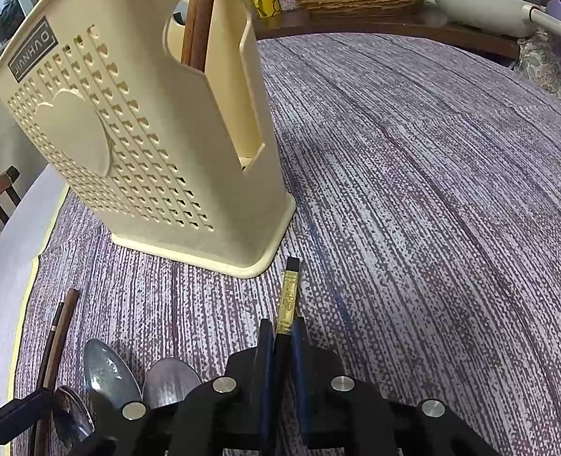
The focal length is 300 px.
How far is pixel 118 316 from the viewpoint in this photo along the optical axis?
0.498ft

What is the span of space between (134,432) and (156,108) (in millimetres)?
90

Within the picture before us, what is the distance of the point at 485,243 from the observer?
0.433ft

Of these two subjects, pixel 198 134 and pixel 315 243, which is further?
pixel 315 243

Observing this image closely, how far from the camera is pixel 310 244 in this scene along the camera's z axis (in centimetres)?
15.7

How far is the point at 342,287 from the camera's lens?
5.38 inches

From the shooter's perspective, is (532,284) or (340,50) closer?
(532,284)

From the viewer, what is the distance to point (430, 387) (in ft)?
0.315

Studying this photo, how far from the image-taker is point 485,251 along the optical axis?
12.9cm

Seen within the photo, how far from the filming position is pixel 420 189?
16.7cm

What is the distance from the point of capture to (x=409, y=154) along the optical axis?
0.623ft

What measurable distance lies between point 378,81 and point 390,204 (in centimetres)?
19.1

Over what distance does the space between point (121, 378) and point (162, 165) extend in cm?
9.9

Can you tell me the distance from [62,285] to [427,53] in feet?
1.664

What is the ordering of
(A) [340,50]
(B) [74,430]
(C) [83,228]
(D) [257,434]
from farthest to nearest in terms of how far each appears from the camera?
(A) [340,50]
(C) [83,228]
(B) [74,430]
(D) [257,434]

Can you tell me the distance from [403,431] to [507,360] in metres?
0.075

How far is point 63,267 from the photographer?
0.196 meters

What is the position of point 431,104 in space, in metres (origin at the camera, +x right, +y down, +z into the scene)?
(0.140, -0.119, 0.234)

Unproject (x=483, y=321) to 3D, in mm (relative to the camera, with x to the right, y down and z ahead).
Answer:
(93, 41, 107)

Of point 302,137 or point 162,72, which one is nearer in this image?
point 162,72

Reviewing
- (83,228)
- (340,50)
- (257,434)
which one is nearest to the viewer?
(257,434)

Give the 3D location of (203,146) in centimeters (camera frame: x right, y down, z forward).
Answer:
(-2.6, -2.8, 9.6)
